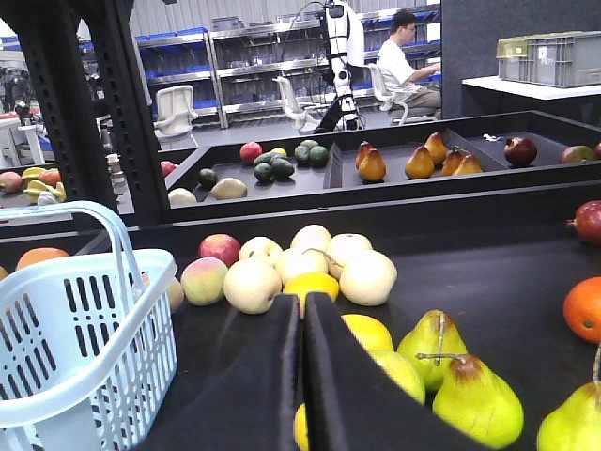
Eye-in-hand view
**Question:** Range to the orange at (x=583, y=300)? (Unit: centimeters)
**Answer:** about 53.2 centimeters

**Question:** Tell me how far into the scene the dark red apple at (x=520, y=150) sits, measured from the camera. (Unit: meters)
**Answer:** about 1.211 meters

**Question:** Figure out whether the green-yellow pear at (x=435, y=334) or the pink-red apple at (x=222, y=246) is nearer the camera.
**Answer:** the green-yellow pear

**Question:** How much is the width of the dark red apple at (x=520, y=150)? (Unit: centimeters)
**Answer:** about 8.2 centimeters

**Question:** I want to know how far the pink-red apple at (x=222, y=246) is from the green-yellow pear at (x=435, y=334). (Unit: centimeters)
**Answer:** about 43.7 centimeters

